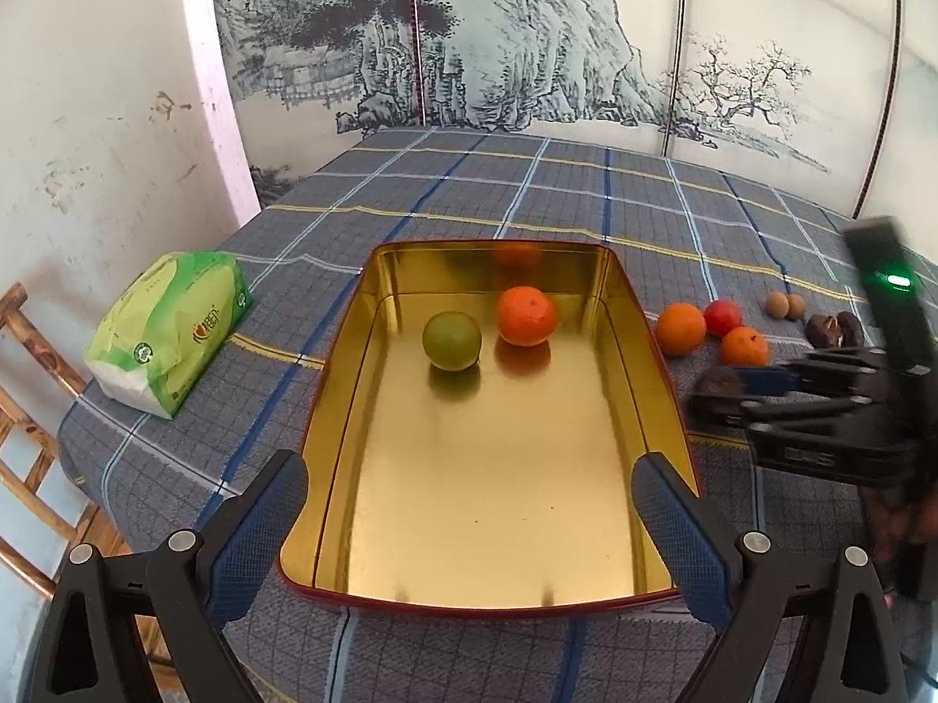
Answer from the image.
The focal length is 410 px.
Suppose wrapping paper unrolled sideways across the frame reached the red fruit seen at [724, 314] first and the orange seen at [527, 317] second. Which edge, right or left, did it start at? Right
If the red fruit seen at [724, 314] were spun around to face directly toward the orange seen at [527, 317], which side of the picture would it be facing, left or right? Left
